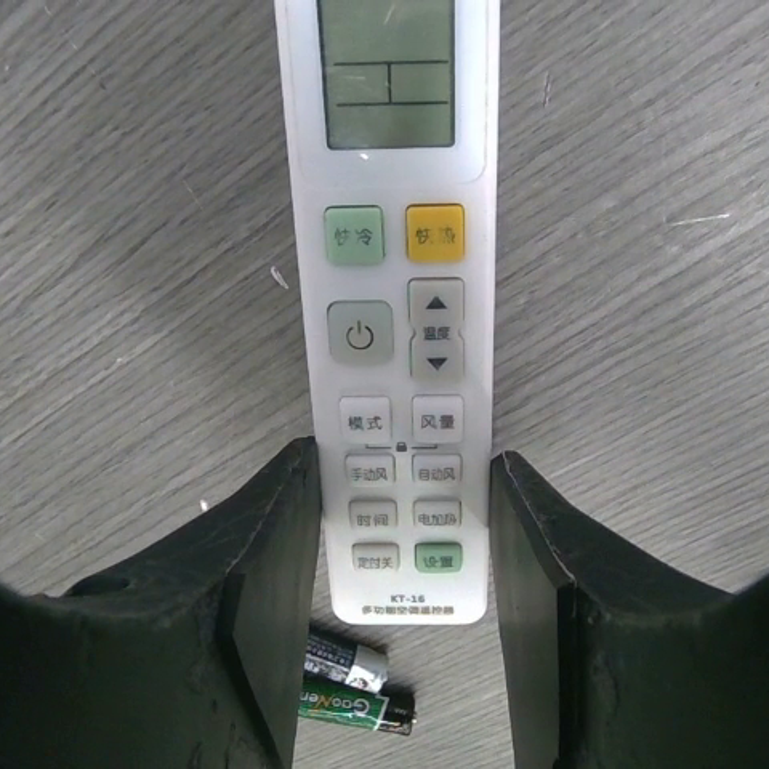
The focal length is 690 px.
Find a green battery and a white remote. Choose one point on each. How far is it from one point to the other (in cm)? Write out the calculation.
Green battery: pixel (334, 704), depth ≈ 18.6 cm
White remote: pixel (385, 60), depth ≈ 11.1 cm
Gap in the image plane ≈ 13.9 cm
Depth gap = 18.6 − 11.1 = 7.5 cm
Distance = √(gap in the image plane² + depth gap²) = √(13.9² + 7.5²) = 15.8 cm
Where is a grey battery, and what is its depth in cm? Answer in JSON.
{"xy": [348, 664], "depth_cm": 18.0}
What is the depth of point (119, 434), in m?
0.16
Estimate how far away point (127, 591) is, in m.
0.07
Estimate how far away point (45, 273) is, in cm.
14.9
